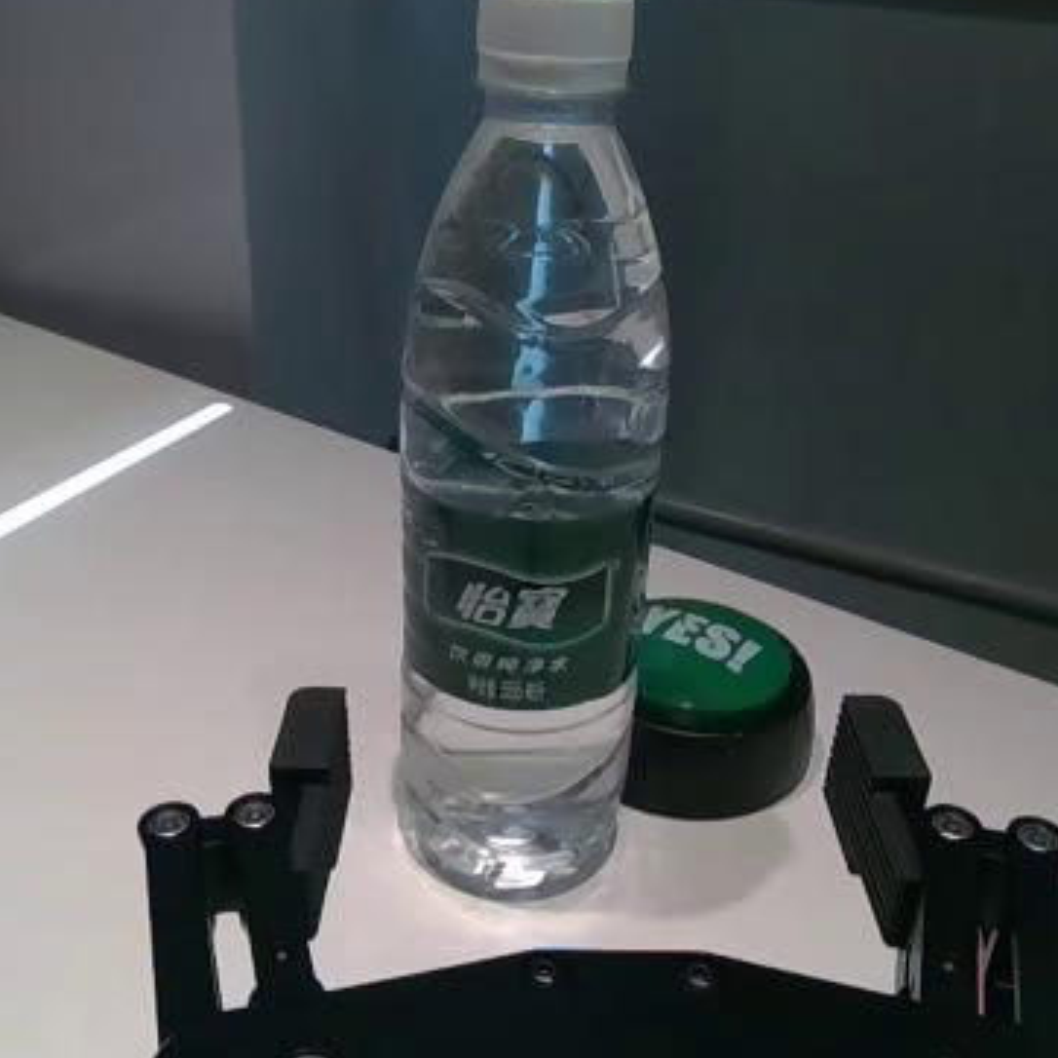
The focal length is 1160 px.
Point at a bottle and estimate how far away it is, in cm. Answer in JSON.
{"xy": [524, 542], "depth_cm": 26.4}
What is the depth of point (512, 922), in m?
0.320
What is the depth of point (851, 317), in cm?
90.5
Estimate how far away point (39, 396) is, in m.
0.618
